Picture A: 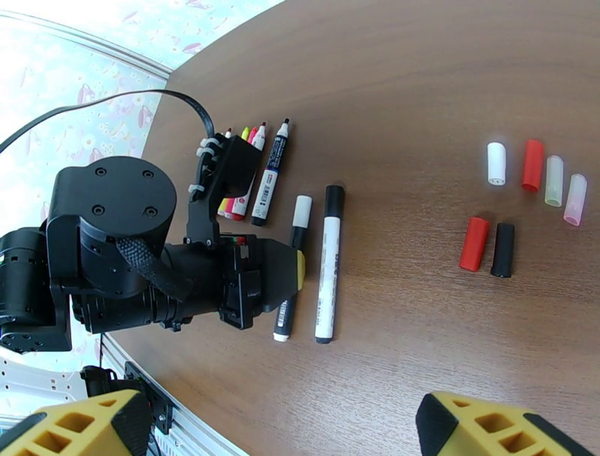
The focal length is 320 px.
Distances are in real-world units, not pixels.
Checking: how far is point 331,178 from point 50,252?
roughly 256 millimetres
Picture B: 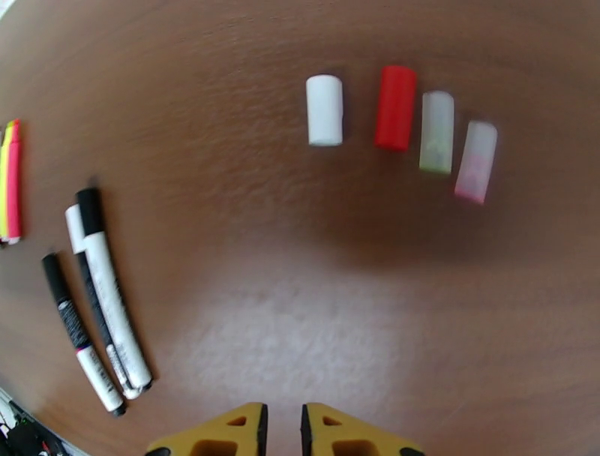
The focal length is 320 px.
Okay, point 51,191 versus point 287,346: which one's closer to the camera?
point 287,346
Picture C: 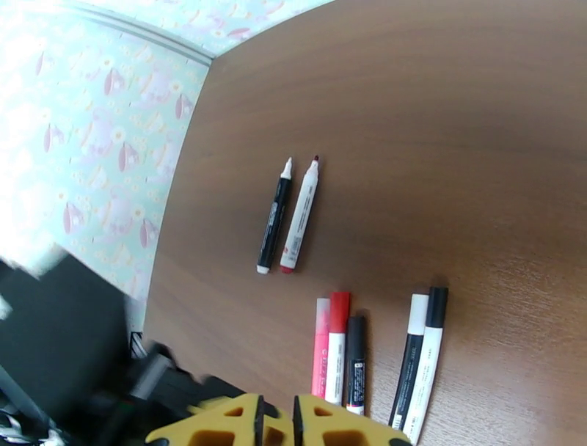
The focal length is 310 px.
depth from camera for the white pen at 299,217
roughly 326 millimetres
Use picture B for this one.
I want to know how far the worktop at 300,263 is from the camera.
roughly 158 millimetres
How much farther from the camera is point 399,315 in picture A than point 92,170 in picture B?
63 millimetres
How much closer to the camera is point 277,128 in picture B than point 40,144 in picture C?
310 millimetres
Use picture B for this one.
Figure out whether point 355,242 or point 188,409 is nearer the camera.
point 355,242
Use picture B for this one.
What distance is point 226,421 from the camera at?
roughly 74 millimetres
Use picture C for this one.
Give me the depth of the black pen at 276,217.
roughly 353 millimetres
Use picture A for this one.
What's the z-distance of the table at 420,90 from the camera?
roughly 255 millimetres
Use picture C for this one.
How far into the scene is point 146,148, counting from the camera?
roughly 634 millimetres
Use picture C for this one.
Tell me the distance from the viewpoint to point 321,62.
roughly 361 millimetres
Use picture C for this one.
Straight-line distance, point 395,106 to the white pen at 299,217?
roughly 156 millimetres
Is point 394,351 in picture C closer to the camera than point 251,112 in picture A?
yes
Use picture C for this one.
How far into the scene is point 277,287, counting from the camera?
roughly 351 millimetres
